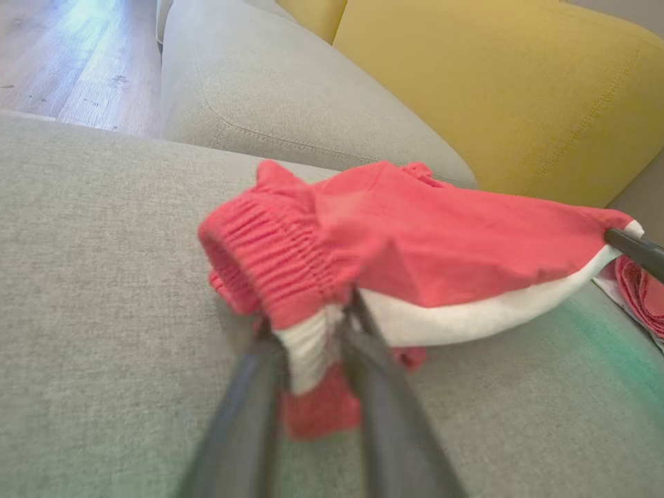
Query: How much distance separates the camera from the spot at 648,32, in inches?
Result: The estimated depth of the spot at 648,32 from the camera is 22.8in.
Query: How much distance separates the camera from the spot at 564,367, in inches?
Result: The estimated depth of the spot at 564,367 from the camera is 8.3in.
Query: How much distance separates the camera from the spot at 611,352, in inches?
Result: The estimated depth of the spot at 611,352 from the camera is 9.8in.
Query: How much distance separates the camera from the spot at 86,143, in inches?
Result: The estimated depth of the spot at 86,143 from the camera is 8.6in.
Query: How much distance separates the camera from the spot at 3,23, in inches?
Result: The estimated depth of the spot at 3,23 from the camera is 46.1in.
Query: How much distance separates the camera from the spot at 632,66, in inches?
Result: The estimated depth of the spot at 632,66 from the camera is 22.2in.
